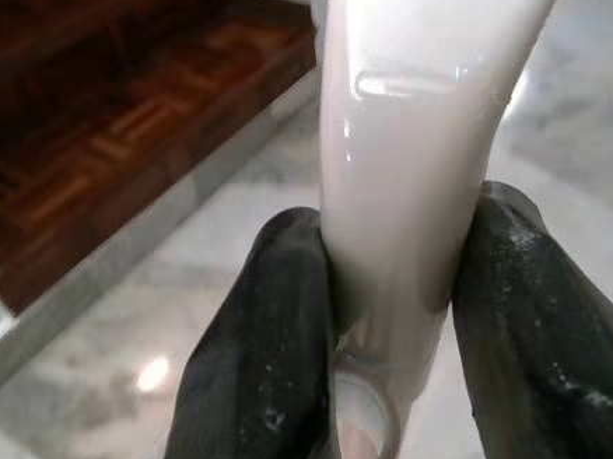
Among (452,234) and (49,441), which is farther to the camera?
(49,441)

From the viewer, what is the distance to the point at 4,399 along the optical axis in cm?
89.7

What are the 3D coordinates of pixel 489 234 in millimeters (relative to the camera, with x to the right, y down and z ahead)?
(24, 1, 73)

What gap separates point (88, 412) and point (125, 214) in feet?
1.084

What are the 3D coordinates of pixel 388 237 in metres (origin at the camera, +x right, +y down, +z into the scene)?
(0.011, 0.001, 0.074)

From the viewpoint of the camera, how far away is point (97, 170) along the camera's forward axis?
0.982m

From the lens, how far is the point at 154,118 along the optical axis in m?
1.083

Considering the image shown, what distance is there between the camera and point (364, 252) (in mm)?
76

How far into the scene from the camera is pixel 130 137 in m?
1.043

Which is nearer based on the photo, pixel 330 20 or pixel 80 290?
pixel 330 20

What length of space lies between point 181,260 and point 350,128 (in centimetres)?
101.7

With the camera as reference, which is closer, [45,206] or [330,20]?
[330,20]

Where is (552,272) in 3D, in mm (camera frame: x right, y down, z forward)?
(28, 5, 63)

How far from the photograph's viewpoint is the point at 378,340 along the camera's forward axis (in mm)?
87

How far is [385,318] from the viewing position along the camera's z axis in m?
0.084

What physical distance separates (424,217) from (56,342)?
3.280 ft

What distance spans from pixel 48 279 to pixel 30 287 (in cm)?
2.9

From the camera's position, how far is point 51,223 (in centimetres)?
90.4

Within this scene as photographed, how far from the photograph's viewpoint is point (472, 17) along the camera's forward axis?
0.063m

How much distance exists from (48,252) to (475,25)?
0.935 meters

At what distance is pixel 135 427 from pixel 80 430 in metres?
0.083
